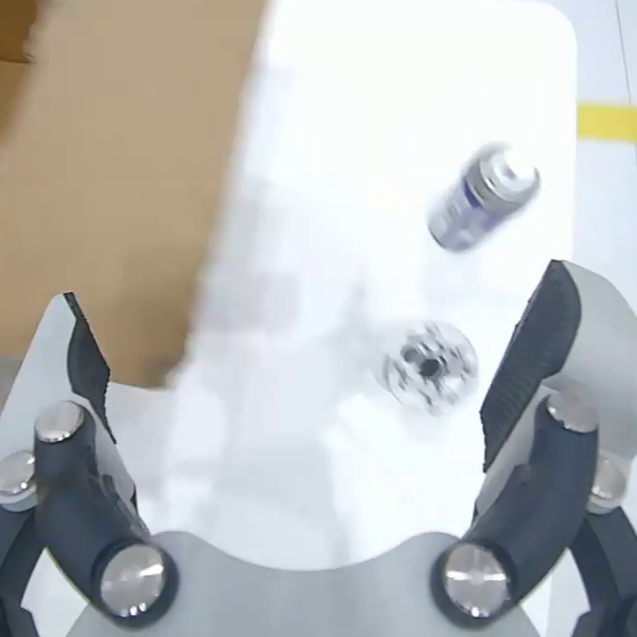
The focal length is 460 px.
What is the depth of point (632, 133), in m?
1.01
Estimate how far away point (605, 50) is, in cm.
108.3
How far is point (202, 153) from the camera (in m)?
0.18
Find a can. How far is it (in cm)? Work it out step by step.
Position in the image: (497, 183)
Opposite edges: (457, 181), (505, 219)
Size in the image = √((505 - 457)² + (219 - 181)²) = 61 px
Physical size ≈ 3.8 cm
Depth = focal length · physical size / size in the image = 460 · 3.8 / 61 = 28.7 cm
